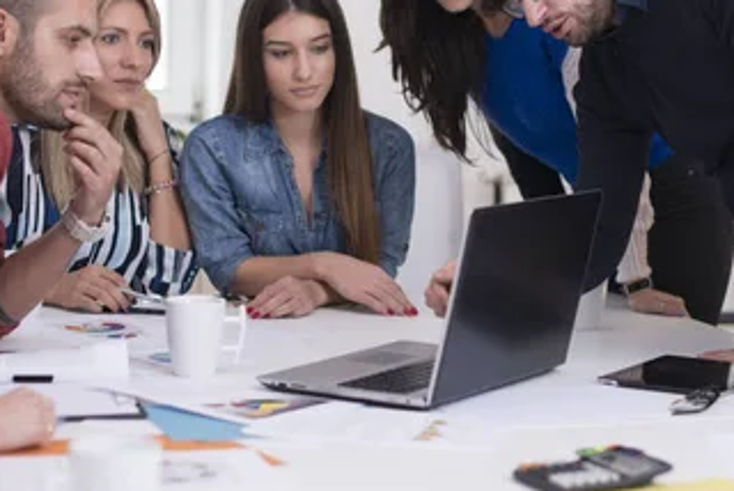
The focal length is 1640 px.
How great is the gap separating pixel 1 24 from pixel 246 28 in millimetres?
684

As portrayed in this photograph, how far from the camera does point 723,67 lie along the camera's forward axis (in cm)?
238

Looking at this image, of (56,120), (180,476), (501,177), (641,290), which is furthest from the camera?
(501,177)

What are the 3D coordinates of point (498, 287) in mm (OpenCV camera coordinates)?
(160, 51, 1980)

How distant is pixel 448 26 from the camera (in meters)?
2.94

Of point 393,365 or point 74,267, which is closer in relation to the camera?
point 393,365

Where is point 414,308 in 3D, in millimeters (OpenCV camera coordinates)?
(79, 105, 2743)

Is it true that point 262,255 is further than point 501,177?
No

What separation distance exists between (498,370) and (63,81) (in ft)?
2.81

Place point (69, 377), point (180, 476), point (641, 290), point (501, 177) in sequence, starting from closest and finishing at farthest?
point (180, 476) < point (69, 377) < point (641, 290) < point (501, 177)

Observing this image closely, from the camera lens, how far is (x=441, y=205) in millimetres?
3808

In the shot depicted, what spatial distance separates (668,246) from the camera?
10.4 ft

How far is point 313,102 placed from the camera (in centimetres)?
298

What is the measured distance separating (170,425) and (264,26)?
4.36 ft

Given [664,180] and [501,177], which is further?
[501,177]

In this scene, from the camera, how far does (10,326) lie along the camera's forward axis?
237cm

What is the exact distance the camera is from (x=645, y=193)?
10.6 ft

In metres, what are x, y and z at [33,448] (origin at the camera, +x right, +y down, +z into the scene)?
(-0.34, 0.21, 1.70)

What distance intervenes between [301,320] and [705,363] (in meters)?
0.73

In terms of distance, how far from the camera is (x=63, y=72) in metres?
2.46

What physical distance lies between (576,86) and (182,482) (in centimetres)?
128

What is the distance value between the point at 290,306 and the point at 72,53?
527 mm

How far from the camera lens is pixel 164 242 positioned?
125 inches
